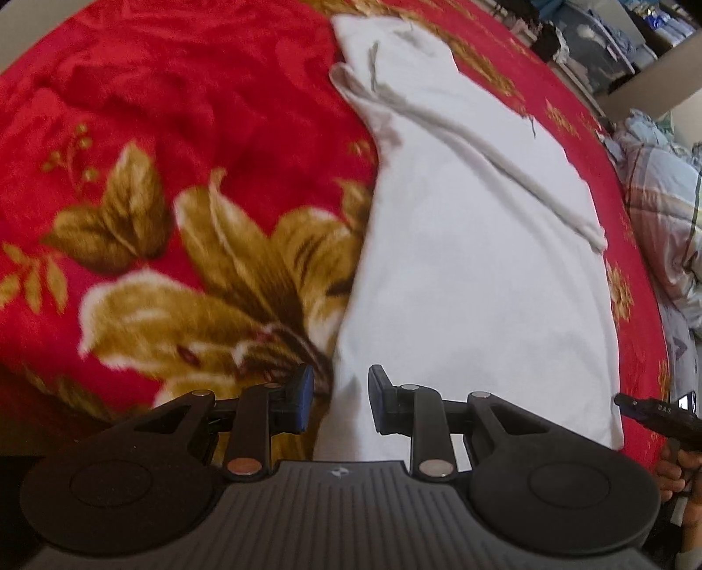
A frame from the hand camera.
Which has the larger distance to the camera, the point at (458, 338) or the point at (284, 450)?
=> The more distant is the point at (458, 338).
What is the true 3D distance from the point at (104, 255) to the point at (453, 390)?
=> I'd say 22.6 centimeters.
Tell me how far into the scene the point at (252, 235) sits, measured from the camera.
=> I'd estimate 18.1 centimeters.
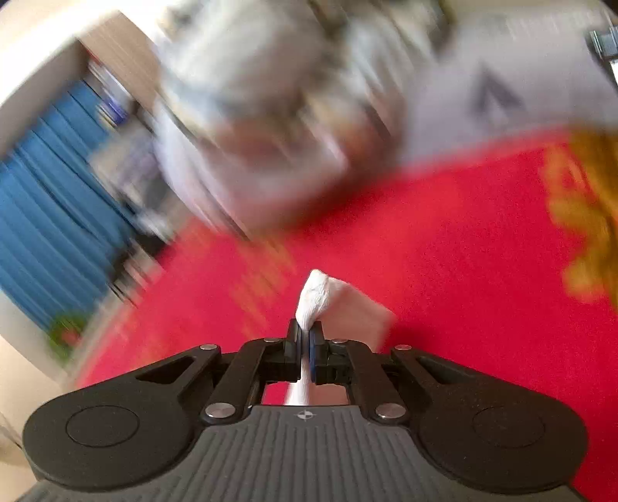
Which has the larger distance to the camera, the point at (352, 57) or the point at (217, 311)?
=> The more distant is the point at (217, 311).
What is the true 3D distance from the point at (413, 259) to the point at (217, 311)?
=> I'd say 36.9 centimeters.
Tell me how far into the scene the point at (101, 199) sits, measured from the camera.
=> I'd estimate 194.4 centimeters.
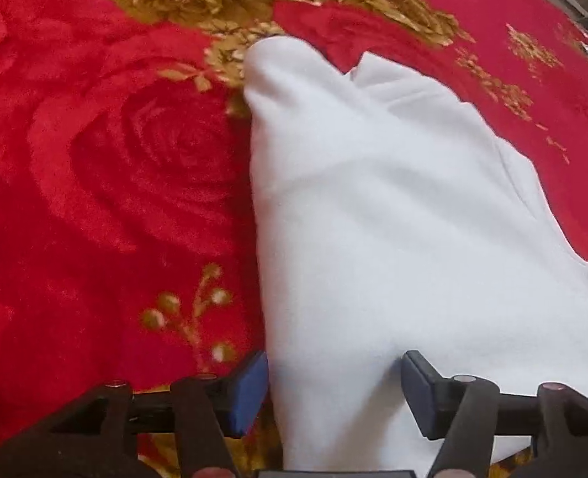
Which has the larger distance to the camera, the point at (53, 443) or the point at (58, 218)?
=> The more distant is the point at (58, 218).
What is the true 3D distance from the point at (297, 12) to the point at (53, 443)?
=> I'd say 41.6 centimeters.
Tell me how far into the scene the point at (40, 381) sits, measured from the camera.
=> I'd estimate 14.7 centimeters.
